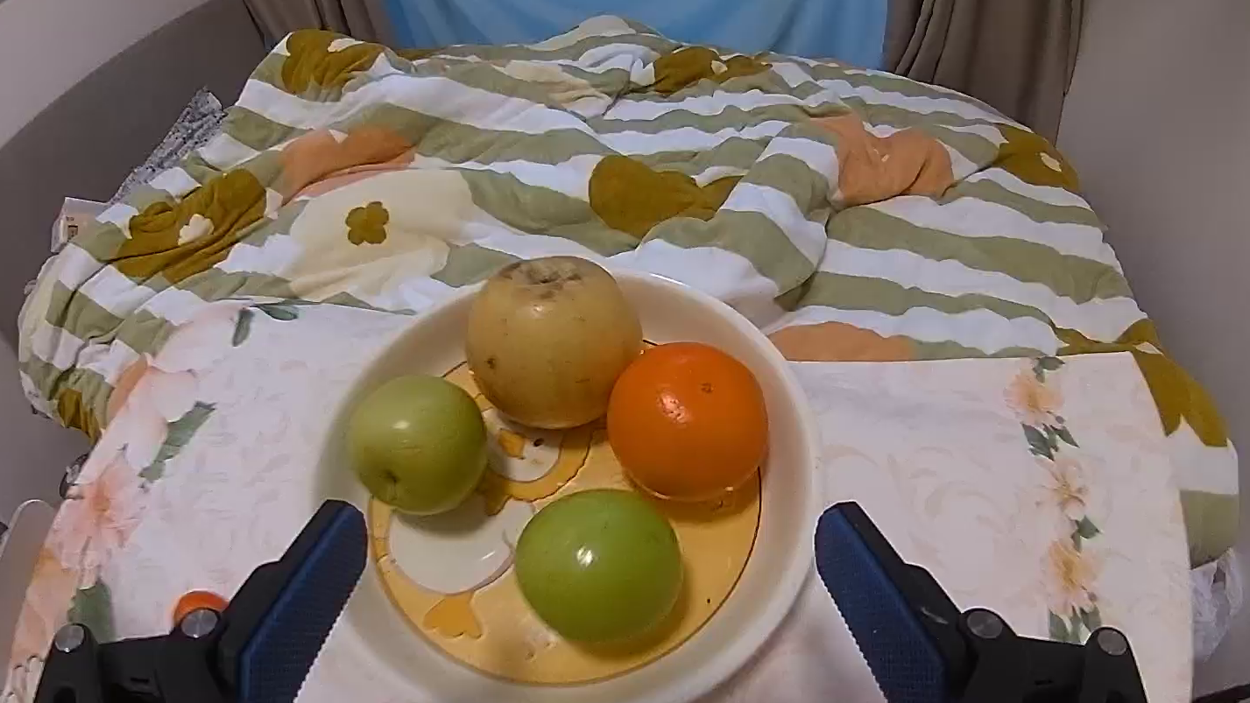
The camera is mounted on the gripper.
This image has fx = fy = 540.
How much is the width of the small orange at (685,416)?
about 5.6 cm
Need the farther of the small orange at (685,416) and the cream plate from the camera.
the small orange
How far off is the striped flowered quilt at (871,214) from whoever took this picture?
about 60.4 cm
